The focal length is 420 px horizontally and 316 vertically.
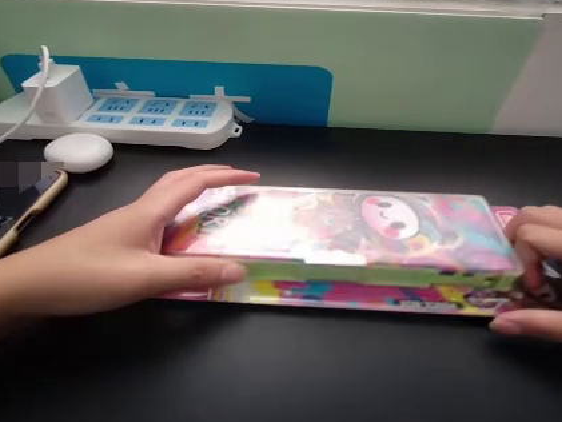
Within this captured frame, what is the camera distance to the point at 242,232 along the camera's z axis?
0.299 m

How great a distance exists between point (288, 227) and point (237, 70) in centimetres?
23.7

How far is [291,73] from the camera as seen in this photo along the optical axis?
40.6 centimetres

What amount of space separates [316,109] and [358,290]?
250 mm

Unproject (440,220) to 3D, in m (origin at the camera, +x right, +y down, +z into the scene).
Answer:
(0.111, 0.007, 0.307)

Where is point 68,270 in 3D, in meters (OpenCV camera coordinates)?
(-0.105, 0.035, 0.238)

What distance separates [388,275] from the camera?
0.296 meters

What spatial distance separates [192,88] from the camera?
17.03 inches

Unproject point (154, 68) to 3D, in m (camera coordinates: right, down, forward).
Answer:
(-0.135, -0.194, 0.413)

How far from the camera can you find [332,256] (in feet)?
0.939

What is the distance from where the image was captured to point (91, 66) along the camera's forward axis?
1.347ft

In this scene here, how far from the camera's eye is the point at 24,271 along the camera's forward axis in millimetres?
237

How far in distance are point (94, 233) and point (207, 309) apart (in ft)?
0.327

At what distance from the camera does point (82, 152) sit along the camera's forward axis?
382 mm

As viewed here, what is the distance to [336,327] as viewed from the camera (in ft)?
0.989
